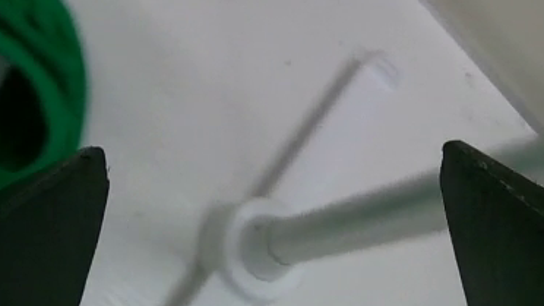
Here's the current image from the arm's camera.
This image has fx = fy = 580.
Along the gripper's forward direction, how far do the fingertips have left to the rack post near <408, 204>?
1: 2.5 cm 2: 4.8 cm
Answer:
1
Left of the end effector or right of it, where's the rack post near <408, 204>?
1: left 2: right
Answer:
2
